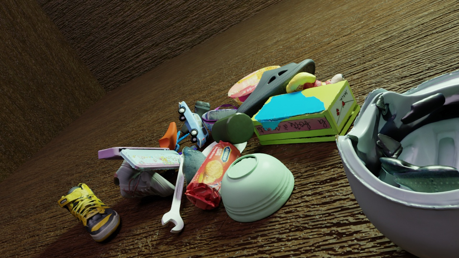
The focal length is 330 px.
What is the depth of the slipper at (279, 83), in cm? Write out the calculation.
Opposite edges: (237, 111), (311, 59)
True size parallel to the image plane ≈ 25.0 cm
Size in the image = sqrt((311 - 237)^2 + (111 - 59)^2) = 90 px
Depth = focal length * true size / size in the image = 330 * 25.0 / 90 = 91.7 cm
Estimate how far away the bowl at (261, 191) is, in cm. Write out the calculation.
Opposite edges: (220, 187), (293, 187)
True size parallel to the image plane ≈ 14.2 cm
Size in the image = 293 - 220 = 73 px
Depth = focal length * true size / size in the image = 330 * 14.2 / 73 = 64.2 cm
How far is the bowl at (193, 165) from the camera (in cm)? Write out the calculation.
Opposite edges: (187, 146), (187, 184)
True size parallel to the image plane ≈ 9.0 cm
Size in the image = 184 - 146 = 38 px
Depth = focal length * true size / size in the image = 330 * 9.0 / 38 = 78.2 cm
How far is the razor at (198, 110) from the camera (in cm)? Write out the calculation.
Opposite edges: (209, 103), (181, 131)
True size parallel to the image plane ≈ 14.1 cm
Size in the image = sqrt((209 - 181)^2 + (131 - 103)^2) = 40 px
Depth = focal length * true size / size in the image = 330 * 14.1 / 40 = 116.3 cm
